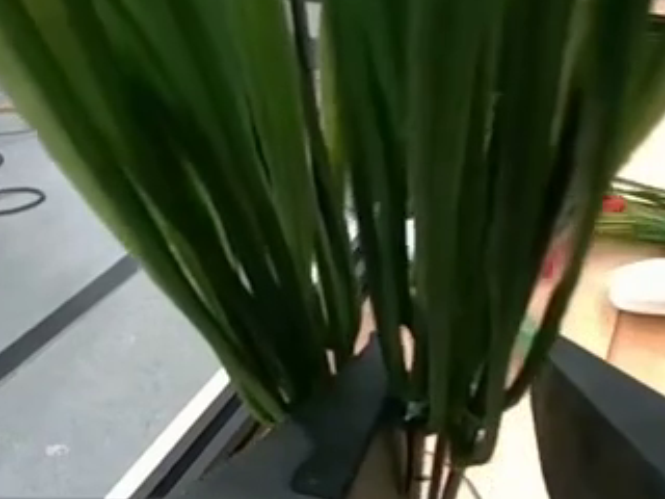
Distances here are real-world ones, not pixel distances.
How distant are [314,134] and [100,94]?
0.023 meters

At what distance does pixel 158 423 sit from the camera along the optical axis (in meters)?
1.394

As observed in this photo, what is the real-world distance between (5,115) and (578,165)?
2.772 m

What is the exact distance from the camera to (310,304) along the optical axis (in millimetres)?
86

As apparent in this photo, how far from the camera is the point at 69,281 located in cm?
177.2

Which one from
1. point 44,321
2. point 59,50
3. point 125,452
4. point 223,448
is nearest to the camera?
point 59,50

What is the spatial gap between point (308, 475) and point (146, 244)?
0.031 metres

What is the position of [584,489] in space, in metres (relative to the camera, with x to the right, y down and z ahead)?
(0.030, 0.029, 0.078)

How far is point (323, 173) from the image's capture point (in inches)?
3.18

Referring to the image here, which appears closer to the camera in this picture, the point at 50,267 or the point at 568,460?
the point at 568,460

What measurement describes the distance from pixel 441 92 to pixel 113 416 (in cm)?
146.8

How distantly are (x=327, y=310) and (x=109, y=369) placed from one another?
153.0 cm

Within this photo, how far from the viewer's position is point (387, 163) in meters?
0.072

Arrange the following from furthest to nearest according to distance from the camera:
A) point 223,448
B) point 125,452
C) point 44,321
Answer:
point 44,321, point 125,452, point 223,448

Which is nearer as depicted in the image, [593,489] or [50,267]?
[593,489]

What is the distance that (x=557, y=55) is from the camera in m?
0.061

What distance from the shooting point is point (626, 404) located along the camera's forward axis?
75 mm

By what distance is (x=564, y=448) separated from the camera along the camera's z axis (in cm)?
8.4

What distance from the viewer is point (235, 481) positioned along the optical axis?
6.2cm

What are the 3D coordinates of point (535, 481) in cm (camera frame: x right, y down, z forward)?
(8.5, 9.7, 27.4)

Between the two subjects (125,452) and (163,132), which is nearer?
(163,132)

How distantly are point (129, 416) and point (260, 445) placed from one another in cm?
143.9

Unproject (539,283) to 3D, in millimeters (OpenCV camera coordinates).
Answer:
(24, 4, 75)
